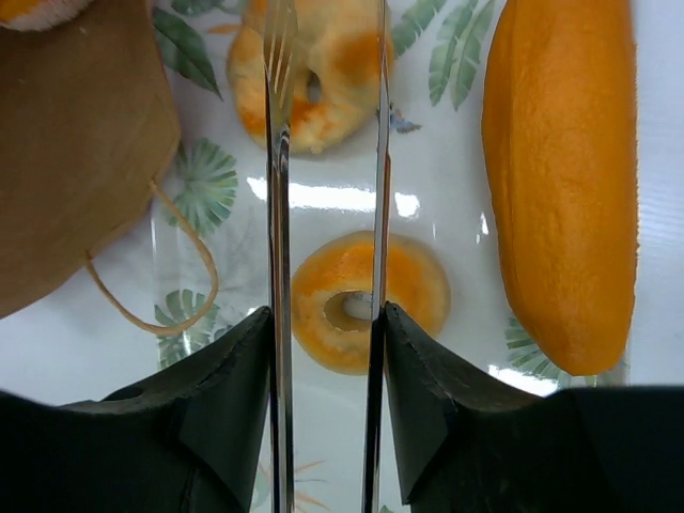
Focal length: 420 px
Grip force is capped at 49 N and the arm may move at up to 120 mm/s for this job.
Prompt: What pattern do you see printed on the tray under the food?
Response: It has a pattern of green tropical leaves on a pale background.

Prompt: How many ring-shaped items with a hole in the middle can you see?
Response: Two

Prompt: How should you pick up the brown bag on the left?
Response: Grip it gently by its thin looped handle and lift slowly so nothing spills out.

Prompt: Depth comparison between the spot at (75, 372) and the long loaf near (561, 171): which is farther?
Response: the spot at (75, 372)

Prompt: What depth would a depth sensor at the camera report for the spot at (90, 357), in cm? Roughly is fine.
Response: approximately 35 centimeters

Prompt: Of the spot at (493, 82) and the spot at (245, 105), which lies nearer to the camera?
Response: the spot at (493, 82)

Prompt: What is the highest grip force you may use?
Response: You may use a grip force of up to 49 N.

